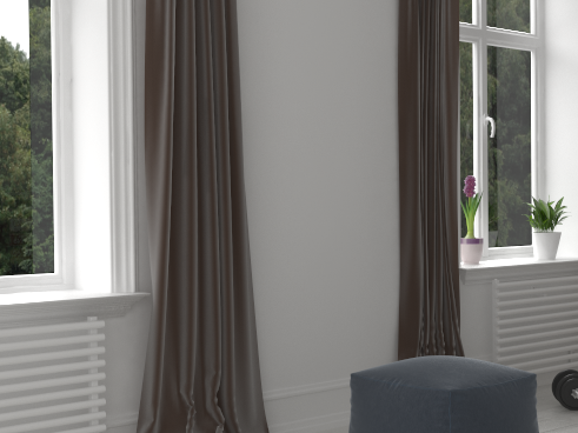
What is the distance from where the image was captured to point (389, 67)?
4.94 meters

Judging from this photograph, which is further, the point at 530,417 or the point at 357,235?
the point at 357,235

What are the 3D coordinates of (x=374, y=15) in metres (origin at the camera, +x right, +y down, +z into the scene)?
(0.40, -0.94, 4.87)

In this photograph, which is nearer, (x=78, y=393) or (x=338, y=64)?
(x=78, y=393)

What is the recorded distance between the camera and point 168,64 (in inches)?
156

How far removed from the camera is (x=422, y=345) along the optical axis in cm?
497

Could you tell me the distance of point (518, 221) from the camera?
616 cm

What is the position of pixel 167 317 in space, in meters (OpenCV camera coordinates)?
(-0.47, 0.39, 4.03)

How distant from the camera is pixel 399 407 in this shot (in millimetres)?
3708

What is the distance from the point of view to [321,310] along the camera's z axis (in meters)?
4.67

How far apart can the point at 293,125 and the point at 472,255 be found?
1491 mm

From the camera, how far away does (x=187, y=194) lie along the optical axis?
13.1ft

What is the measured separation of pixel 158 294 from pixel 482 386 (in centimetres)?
124

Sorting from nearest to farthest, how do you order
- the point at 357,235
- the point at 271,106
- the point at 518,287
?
the point at 271,106
the point at 357,235
the point at 518,287

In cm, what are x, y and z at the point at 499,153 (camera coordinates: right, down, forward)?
(122, -37, 604)

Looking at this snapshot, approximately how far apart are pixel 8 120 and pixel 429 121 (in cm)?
202

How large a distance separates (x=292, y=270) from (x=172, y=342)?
29.3 inches

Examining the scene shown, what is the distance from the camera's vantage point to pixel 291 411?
14.9 feet

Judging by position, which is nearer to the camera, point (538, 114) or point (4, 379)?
point (4, 379)

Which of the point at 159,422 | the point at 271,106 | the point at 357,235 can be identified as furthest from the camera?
the point at 357,235

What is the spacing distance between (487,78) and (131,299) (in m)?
2.88

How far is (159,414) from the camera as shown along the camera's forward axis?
3981 millimetres

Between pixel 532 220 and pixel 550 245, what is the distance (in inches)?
6.8
